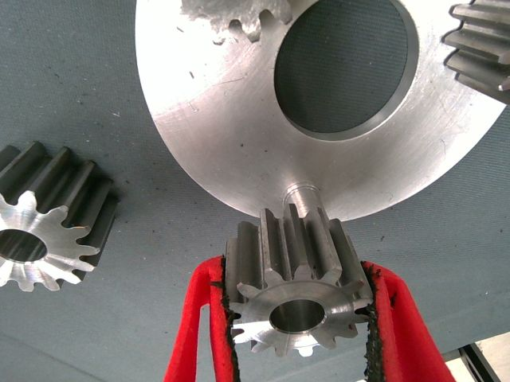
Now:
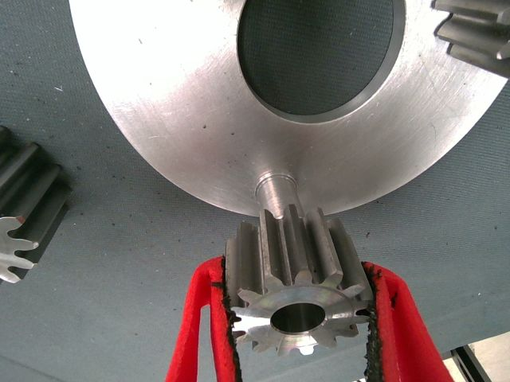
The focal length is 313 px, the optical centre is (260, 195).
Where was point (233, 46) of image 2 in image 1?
[271, 77]
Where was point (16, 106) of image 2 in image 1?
[79, 130]
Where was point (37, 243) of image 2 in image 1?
[98, 248]
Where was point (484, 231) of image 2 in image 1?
[490, 233]
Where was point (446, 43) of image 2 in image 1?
[454, 72]
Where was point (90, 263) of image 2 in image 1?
[130, 267]
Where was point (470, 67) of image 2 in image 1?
[475, 91]
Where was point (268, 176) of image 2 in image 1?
[296, 187]
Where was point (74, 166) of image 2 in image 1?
[123, 180]
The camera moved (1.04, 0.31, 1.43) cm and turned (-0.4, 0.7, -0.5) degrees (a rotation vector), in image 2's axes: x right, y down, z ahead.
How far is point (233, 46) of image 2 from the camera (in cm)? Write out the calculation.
Match in image 1: (271, 77)
Lens distortion: small
Corrected for the turn = (271, 77) rotated by (0.4, -0.7, 0.5) degrees = (268, 75)
Shift in x = 268 - 233 = 35 px
Pixels from centre = 268 - 260 = 8 px
Depth = (focal length * move right - pixels from centre * move ahead) / shift = (313 * 1.04 - 8 * 1.43) / 35 = (325.52 - 11.44) / 35 = 314.08 / 35 = 9.0 cm
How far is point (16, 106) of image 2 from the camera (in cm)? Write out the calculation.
Match in image 1: (79, 130)
Lens distortion: small
Corrected for the turn = (79, 130) rotated by (0.4, -0.7, 0.5) degrees = (74, 126)
Shift in x = 74 - 16 = 58 px
Pixels from centre = 74 - 260 = -186 px
Depth = (focal length * move right - pixels from centre * move ahead) / shift = (313 * 1.04 - (-186) * 1.43) / 58 = (325.52 - (-265.98)) / 58 = 591.5 / 58 = 10.2 cm
